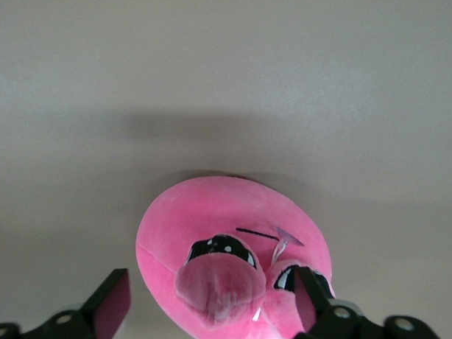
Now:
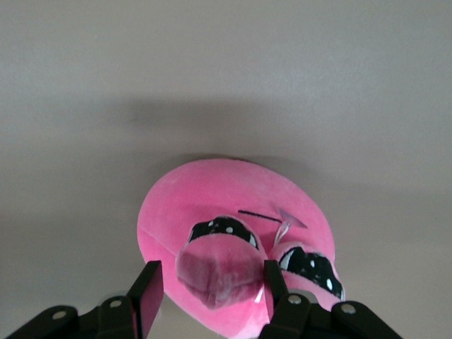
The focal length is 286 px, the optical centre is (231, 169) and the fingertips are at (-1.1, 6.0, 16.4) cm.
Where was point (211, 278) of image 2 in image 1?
[210, 297]
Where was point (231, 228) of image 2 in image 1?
[230, 246]
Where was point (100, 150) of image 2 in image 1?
[99, 166]
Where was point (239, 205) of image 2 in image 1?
[237, 223]
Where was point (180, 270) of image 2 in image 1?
[179, 289]
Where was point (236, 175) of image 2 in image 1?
[234, 193]
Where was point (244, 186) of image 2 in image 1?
[242, 203]
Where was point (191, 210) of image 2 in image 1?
[190, 228]
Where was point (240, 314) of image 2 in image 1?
[238, 332]
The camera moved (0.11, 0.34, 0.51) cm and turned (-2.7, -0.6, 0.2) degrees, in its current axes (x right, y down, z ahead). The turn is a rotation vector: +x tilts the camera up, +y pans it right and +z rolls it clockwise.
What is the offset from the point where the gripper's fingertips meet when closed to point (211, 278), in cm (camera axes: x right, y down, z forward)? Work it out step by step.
Same point in image 1: (210, 297)
Lens distortion: small
Corrected for the turn = (210, 297) rotated by (2.7, 0.6, -0.2) degrees = (214, 281)
Shift in x = 214 - 211 = 3 px, too small to triangulate
Depth ~ 16.0 cm
Right of the camera = (x - centre x) * depth / focal length = (211 - 231) * 16.0 / 286 = -1.1 cm
Down from the camera = (y - centre y) * depth / focal length = (278 - 169) * 16.0 / 286 = 6.1 cm
Offset = (right, down, depth) - fingertips = (-1.1, 6.1, 16.0) - (-1.1, 6.0, 16.4) = (0.0, 0.1, -0.4) cm
Would closing now pinch that exact spot? yes
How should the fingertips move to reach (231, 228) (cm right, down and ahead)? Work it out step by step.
Same point in image 1: (230, 246)
Lens distortion: small
Corrected for the turn = (230, 246) rotated by (2.7, 0.6, -0.2) degrees = (233, 232)
Shift in y = 232 - 228 = 4 px, too small to triangulate
Depth ~ 18.3 cm
Right of the camera = (x - centre x) * depth / focal length = (231 - 231) * 18.3 / 286 = 0.0 cm
Down from the camera = (y - centre y) * depth / focal length = (228 - 169) * 18.3 / 286 = 3.8 cm
Offset = (right, down, depth) - fingertips = (0.0, 3.8, 18.3) - (-1.1, 6.0, 16.4) = (1.1, -2.2, 1.9) cm
Would closing now pinch that exact spot? no
